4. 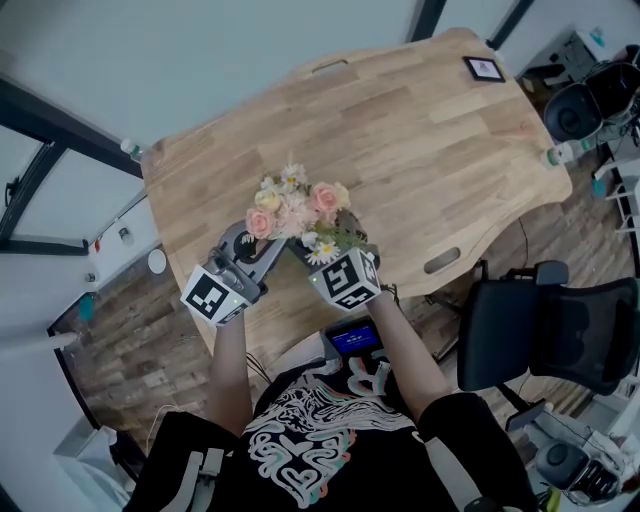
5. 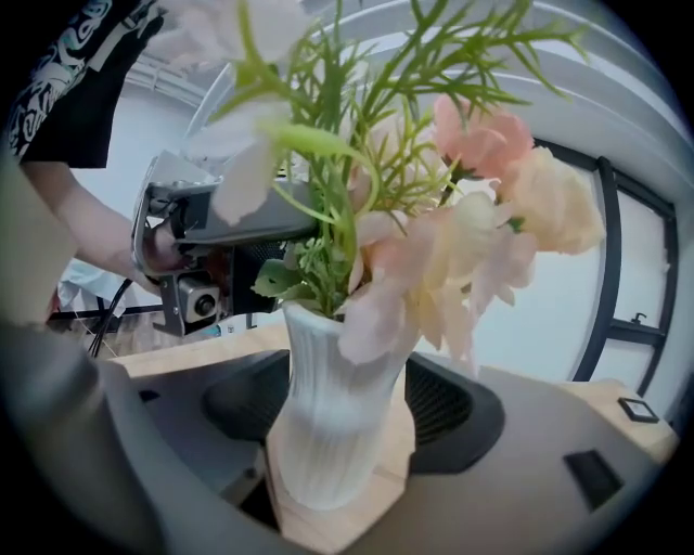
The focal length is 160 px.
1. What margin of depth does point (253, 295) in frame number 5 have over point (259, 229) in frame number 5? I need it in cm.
The distance from the camera to point (253, 295) in frame number 5 exceeds that to point (259, 229) in frame number 5 by 6.0 cm.
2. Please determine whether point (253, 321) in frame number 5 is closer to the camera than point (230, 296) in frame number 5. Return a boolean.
False
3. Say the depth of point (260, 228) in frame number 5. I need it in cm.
From the lens, point (260, 228) in frame number 5 is about 7.0 cm away.
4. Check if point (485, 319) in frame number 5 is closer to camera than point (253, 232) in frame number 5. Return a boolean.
False
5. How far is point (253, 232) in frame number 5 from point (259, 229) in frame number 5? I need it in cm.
The actual distance between point (253, 232) in frame number 5 and point (259, 229) in frame number 5 is close to 0.4 cm.
